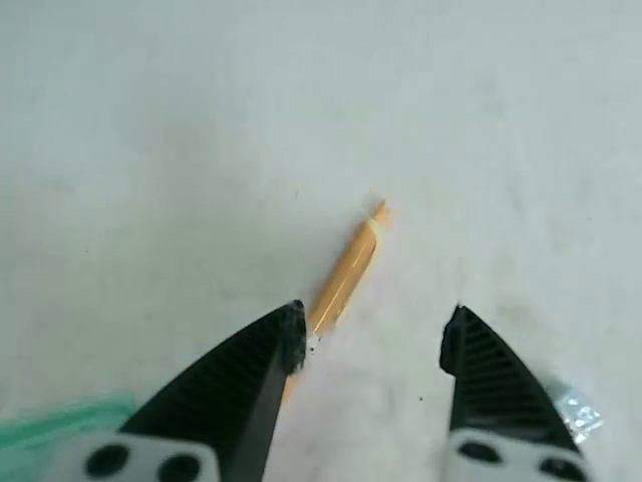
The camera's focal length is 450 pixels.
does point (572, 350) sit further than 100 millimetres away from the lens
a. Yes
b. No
a
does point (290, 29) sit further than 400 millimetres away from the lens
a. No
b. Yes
a
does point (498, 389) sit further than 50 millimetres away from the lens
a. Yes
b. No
a
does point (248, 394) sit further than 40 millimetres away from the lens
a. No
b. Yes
b
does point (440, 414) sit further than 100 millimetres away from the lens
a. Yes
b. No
a
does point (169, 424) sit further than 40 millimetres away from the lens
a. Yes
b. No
a
